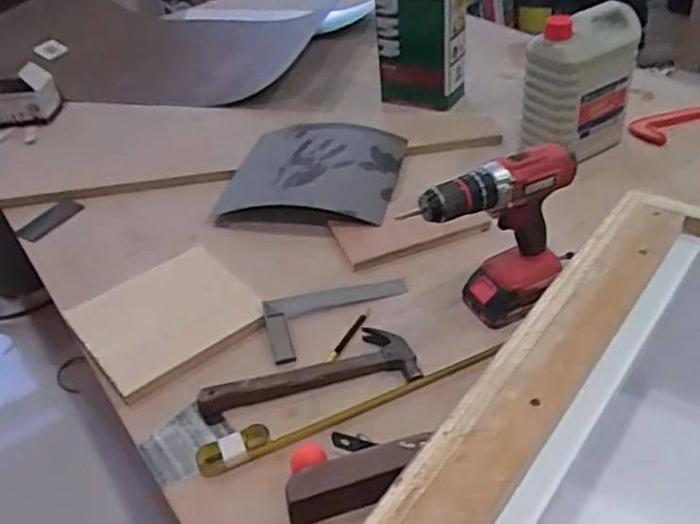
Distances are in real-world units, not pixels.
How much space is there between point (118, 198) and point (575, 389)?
1001mm

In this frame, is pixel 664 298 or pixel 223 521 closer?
pixel 664 298

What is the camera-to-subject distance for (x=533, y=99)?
1.092 m

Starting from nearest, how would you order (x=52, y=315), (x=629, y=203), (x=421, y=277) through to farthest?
(x=629, y=203) → (x=421, y=277) → (x=52, y=315)

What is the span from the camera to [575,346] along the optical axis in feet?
1.608

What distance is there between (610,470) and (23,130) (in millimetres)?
1497

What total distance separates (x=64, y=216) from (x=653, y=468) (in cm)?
104.8

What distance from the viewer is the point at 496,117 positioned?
122.5 centimetres

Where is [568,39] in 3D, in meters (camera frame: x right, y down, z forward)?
(0.334, -0.341, 1.009)

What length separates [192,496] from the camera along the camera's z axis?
71.1 centimetres

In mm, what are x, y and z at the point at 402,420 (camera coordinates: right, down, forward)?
(60, 181, 753)

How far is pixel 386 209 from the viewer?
1.045 meters

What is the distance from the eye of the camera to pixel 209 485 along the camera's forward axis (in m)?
0.719

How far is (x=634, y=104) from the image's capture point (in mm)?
1274

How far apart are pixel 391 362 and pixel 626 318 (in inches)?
13.11

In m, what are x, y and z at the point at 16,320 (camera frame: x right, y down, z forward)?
(-1.172, 0.207, 2.319)

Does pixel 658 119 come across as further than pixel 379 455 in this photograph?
Yes

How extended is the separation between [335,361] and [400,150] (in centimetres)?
52.6

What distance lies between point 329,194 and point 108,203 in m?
0.454

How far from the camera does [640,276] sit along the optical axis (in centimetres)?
54.9

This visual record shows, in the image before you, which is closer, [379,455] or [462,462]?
[462,462]

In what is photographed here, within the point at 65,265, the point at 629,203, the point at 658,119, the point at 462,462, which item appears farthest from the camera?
the point at 658,119

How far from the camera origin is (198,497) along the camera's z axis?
70.9cm
